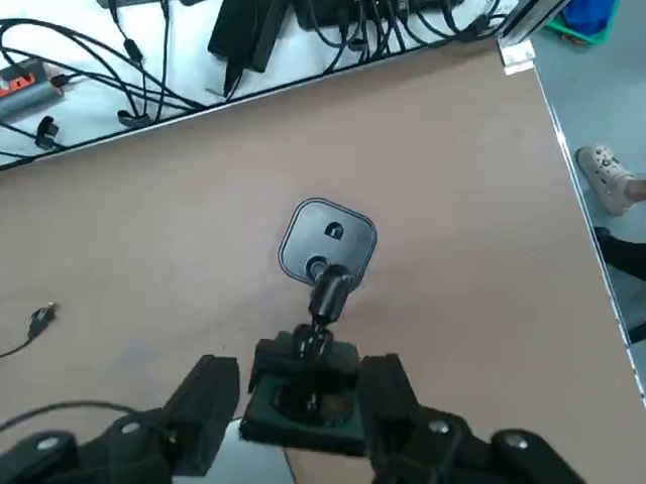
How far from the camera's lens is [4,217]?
0.55m

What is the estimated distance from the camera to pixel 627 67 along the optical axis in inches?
58.59

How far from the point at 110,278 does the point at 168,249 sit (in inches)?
3.55

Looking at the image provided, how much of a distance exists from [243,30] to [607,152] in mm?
1439

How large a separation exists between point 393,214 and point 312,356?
1.219ft

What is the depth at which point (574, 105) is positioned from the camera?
1.47 meters

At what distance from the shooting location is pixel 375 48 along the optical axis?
58.6 centimetres

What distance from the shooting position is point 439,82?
59.6 cm

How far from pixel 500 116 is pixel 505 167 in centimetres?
8.1

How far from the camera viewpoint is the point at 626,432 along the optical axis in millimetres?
590

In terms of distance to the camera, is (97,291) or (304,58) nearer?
(97,291)

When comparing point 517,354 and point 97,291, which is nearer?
point 97,291

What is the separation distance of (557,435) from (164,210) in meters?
0.67

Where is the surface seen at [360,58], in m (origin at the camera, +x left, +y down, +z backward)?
(-0.053, -0.284, -0.589)

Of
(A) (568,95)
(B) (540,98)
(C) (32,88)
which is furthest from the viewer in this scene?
(A) (568,95)

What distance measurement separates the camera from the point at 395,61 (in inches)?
23.33

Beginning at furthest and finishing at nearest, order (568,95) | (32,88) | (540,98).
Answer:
(568,95), (540,98), (32,88)

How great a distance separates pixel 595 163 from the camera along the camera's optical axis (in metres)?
1.41

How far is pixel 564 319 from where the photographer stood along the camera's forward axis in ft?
1.94

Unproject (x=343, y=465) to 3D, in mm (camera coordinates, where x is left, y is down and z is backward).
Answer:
(-25, 318, -561)

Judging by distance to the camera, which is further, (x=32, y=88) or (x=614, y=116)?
(x=614, y=116)

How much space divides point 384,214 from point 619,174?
4.060ft

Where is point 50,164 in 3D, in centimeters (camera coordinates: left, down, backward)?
(39.3, -11.6, -55.2)
